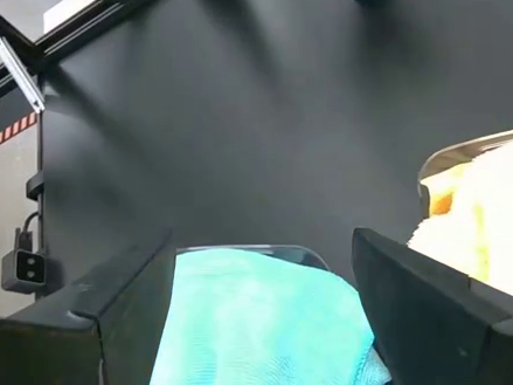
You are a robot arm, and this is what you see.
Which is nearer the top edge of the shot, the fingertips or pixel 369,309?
the fingertips
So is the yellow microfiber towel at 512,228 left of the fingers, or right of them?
right
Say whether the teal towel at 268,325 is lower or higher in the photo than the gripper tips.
lower
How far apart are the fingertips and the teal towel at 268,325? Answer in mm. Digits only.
141
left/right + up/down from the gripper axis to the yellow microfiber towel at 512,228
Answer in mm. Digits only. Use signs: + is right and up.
(135, -38)
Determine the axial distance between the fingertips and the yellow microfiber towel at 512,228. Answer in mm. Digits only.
77
